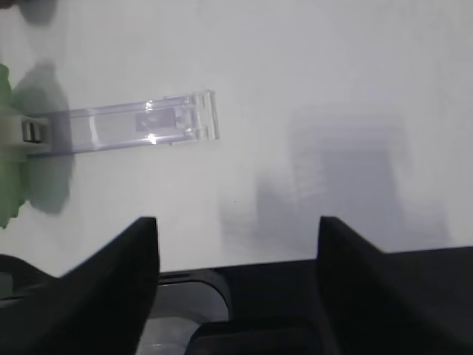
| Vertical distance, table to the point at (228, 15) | 0 inches. |
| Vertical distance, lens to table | 11 inches. |
